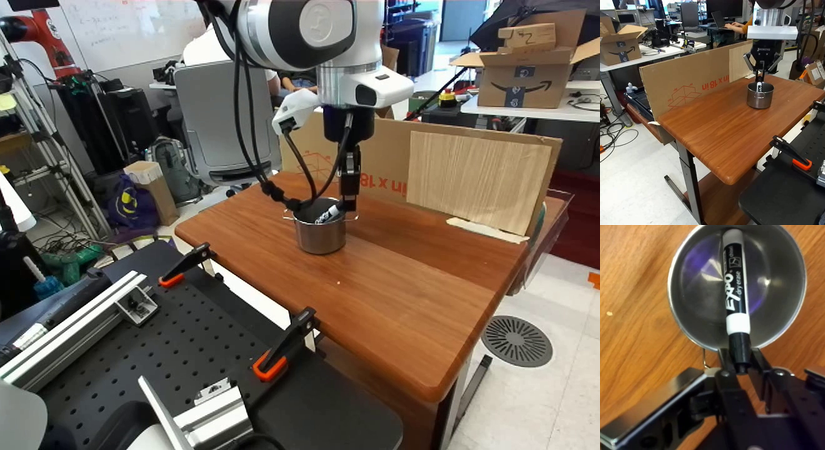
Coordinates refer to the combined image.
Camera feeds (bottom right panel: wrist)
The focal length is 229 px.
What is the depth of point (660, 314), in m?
0.23
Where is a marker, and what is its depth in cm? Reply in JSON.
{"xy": [735, 287], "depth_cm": 17.4}
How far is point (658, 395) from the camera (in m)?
0.11
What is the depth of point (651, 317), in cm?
23.3
